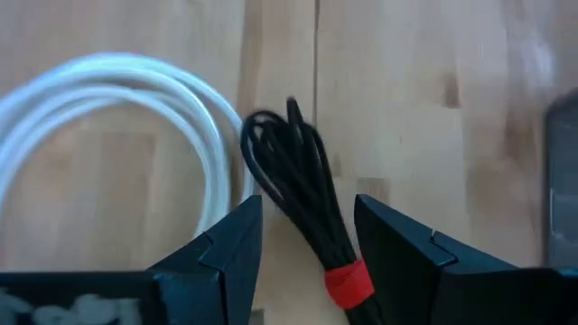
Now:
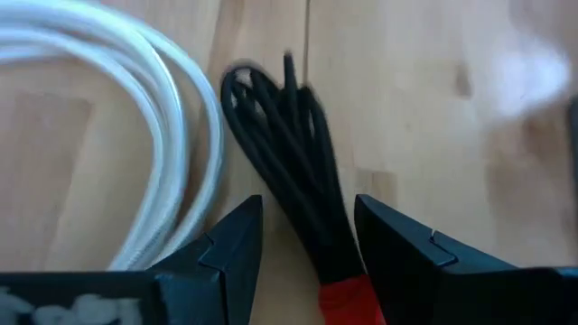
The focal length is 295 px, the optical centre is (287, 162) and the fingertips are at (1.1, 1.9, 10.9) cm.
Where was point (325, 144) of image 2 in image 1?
[322, 169]
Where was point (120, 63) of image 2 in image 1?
[169, 104]
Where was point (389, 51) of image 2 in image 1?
[386, 70]
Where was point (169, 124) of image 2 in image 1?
[212, 151]
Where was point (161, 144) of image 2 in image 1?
[208, 167]
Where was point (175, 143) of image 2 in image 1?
[219, 165]
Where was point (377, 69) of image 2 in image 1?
[375, 89]
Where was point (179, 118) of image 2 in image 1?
[219, 147]
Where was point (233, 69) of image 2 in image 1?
[252, 115]
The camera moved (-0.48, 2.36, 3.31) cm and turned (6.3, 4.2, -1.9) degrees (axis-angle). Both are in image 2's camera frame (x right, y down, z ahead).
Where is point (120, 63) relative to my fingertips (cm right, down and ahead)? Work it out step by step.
Match in image 1: (169, 104)
Lens distortion: small
Corrected for the turn = (169, 104) rotated by (-6.3, -4.2, 1.9) degrees = (147, 132)
Parallax in y = 132 - 63 = 69 px
Pixels from centre = 132 - 162 = -30 px
Depth = (focal length × move down - pixels from centre × move ahead) / parallax = (295 × 2.36 - (-30) × 3.31) / 69 = (696.2 - (-99.3)) / 69 = 795.5 / 69 = 11.5 cm
Right of the camera = (x - centre x) × depth / focal length = (120 - 287) × 11.5 / 295 = -6.5 cm
Down from the camera = (y - centre y) × depth / focal length = (63 - 162) × 11.5 / 295 = -3.9 cm
From the fingertips = (right, down, depth) - fingertips = (-6.5, -3.9, 11.5) - (1.1, 1.9, 10.9) = (-7.6, -5.8, 0.6) cm
Between the fingers? no
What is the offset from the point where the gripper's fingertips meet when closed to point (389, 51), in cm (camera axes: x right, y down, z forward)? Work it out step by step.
Match in image 1: (386, 70)
Lens distortion: small
Corrected for the turn = (386, 70) rotated by (-6.3, -4.2, 1.9) degrees = (362, 109)
Parallax in y = 109 - 51 = 58 px
Pixels from centre = 109 - 162 = -53 px
Depth = (focal length × move down - pixels from centre × move ahead) / parallax = (295 × 2.36 - (-53) × 3.31) / 58 = (696.2 - (-175.43)) / 58 = 871.63 / 58 = 15.0 cm
Right of the camera = (x - centre x) × depth / focal length = (389 - 287) × 15.0 / 295 = 5.2 cm
Down from the camera = (y - centre y) × depth / focal length = (51 - 162) × 15.0 / 295 = -5.6 cm
From the fingertips = (right, down, depth) - fingertips = (5.2, -5.6, 15.0) - (1.1, 1.9, 10.9) = (4.1, -7.5, 4.1) cm
Between the fingers? no
